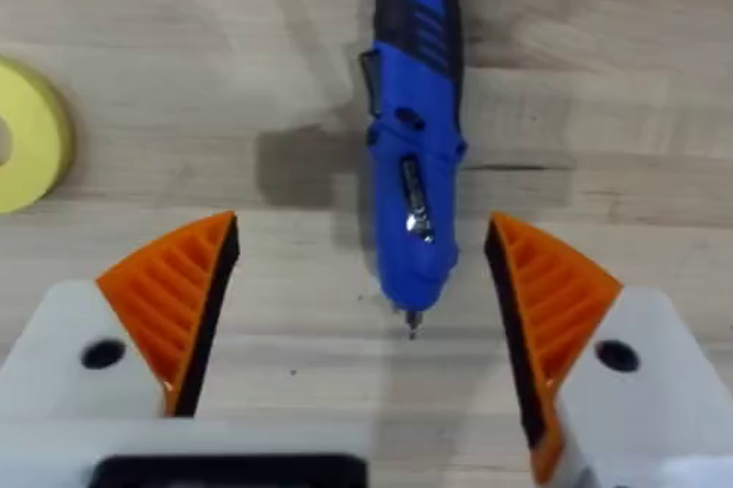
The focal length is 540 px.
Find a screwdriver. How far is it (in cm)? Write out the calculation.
Pixel: (410, 151)
Opposite edges: (367, 143), (463, 141)
Apparent size = sqrt((463 - 367)^2 + (143 - 141)^2) = 96 px
Physical size ≈ 5.4 cm
Depth = focal length * physical size / apparent size = 540 * 5.4 / 96 = 30.4 cm
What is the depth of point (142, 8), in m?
0.31
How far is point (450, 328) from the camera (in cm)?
36.9
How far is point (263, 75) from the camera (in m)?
0.32
